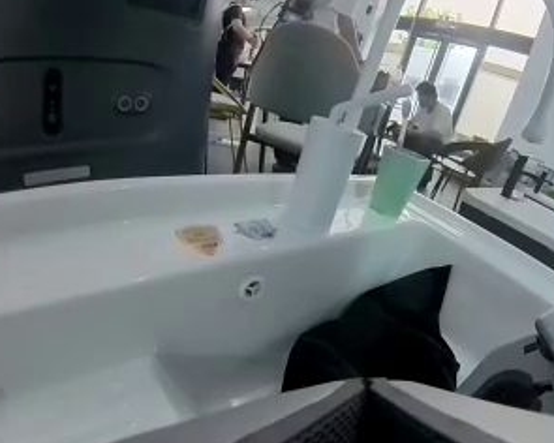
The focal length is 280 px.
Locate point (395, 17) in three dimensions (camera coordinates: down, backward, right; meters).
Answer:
(-0.196, -0.222, 0.099)

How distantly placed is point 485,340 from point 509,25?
17.908ft

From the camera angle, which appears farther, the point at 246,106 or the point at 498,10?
the point at 498,10

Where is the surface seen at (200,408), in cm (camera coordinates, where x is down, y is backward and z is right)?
(16.7, -23.7, -7.9)

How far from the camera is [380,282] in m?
0.384

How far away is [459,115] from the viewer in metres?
4.068

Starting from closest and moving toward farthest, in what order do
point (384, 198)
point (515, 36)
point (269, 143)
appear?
point (384, 198) → point (269, 143) → point (515, 36)

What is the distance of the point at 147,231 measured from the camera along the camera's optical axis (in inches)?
9.59

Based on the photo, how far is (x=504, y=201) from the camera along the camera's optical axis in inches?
29.39

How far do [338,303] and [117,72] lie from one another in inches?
17.52

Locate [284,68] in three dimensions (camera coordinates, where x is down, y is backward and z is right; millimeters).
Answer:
(-438, -781, 5)

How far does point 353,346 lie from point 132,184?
263 mm

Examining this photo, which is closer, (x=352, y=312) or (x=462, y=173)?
(x=352, y=312)

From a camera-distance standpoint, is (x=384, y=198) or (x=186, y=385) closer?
(x=186, y=385)

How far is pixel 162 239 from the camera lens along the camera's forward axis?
0.241 meters

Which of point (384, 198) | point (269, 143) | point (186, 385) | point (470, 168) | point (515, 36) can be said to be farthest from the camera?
point (515, 36)

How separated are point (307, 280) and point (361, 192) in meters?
0.187

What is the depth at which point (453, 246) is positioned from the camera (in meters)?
0.355

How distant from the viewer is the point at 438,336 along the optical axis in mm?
290

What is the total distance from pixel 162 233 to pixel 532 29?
5522 millimetres

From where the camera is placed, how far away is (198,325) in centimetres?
23.2

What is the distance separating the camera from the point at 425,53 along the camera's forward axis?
4437 millimetres

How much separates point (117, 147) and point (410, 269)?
494 mm
